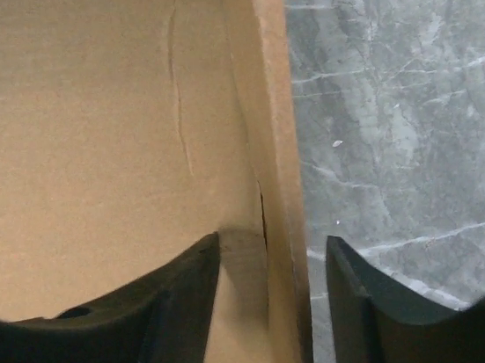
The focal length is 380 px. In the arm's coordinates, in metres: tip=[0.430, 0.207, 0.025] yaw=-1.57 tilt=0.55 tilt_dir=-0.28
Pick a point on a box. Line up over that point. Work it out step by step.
Box: pixel (104, 143)
Where the gripper would land: (273, 244)
Offset right in the image ≈ -0.058 m
Offset up in the image ≈ 0.041 m
Image right, in the arm's axes = (cos(yaw), sin(yaw)) = (cos(-1.57), sin(-1.57)) = (0.001, -1.000)
Image up, in the arm's axes = (-sin(yaw), cos(yaw)) = (1.000, 0.001)
Move = offset right * image right + offset up * image up = -0.058 * (0.001, -1.000) + 0.041 * (1.000, 0.001) = (0.041, 0.058) m
Goal = tip + move = (0.430, 0.207) + (0.041, 0.058) = (0.471, 0.265) m
Length of the move = sqrt(0.041^2 + 0.058^2) = 0.071 m
Lined up already (within 0.02 m)? 0.071 >= 0.02, so no
